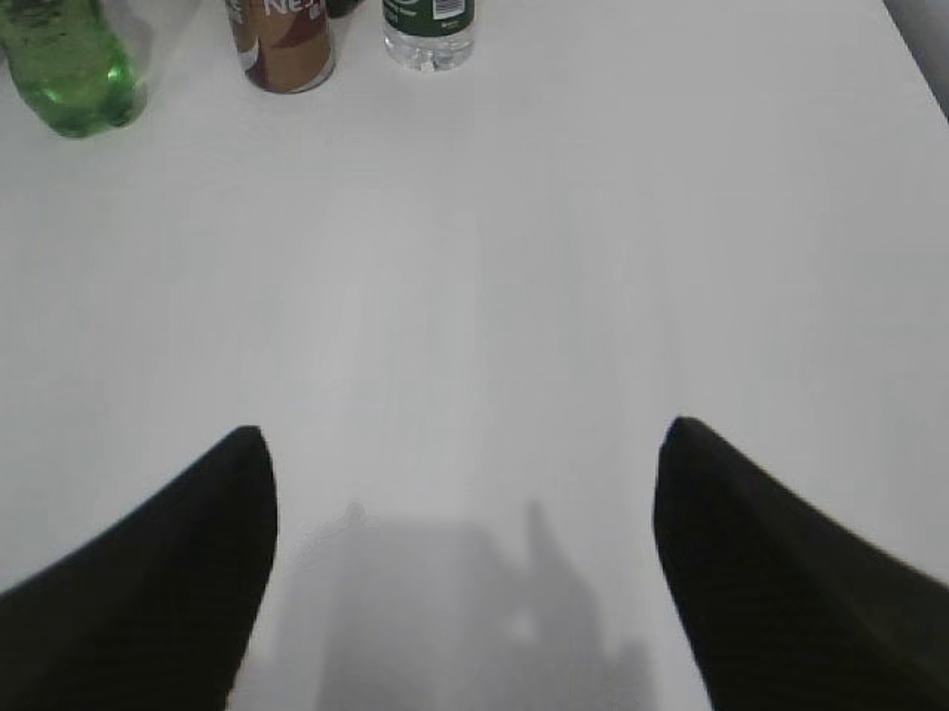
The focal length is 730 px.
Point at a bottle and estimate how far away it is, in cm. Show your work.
Location: (74, 73)
Edge pixels: (13, 80), (121, 41)
Apparent span = sqrt((121 - 13)^2 + (80 - 41)^2) = 115 px
Actual span ≈ 5.0 cm
Depth = focal length * actual span / apparent span = 730 * 5.0 / 115 = 31.7 cm
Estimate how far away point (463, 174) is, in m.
0.33
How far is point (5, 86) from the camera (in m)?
0.36
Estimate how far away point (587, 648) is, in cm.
21.5
